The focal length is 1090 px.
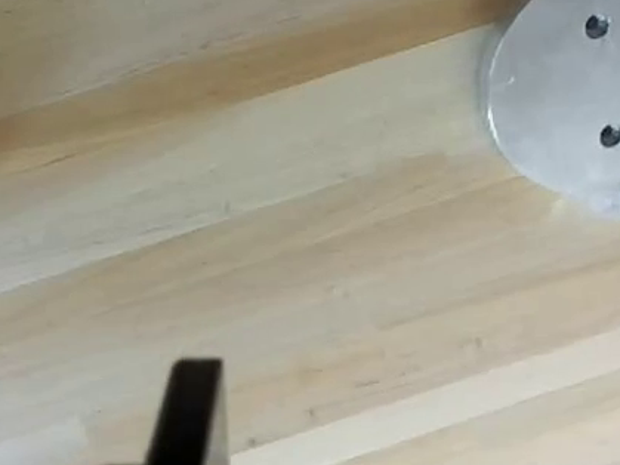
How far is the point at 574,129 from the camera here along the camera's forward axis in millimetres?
654

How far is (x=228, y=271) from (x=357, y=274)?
82 millimetres

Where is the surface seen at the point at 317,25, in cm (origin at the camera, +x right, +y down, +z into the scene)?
(0.4, -11.6, 61.6)

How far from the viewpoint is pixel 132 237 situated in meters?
0.646

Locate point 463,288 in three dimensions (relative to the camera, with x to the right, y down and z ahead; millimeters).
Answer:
(100, 36, 703)

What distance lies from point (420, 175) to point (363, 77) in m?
0.073

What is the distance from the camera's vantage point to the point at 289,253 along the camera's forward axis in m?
0.670

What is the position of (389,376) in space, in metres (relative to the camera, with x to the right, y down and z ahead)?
(0.053, 0.097, 0.719)

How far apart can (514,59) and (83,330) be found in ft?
0.997

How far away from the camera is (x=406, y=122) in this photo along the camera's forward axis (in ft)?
2.132

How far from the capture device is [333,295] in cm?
68.7

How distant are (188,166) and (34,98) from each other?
0.094 m

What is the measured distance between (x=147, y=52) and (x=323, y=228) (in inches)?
5.98

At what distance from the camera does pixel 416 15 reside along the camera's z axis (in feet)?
2.052

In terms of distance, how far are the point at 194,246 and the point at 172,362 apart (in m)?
0.081

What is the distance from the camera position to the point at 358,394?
0.720 metres

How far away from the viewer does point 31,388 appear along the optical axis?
67.4cm

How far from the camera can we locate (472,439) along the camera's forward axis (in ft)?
2.472
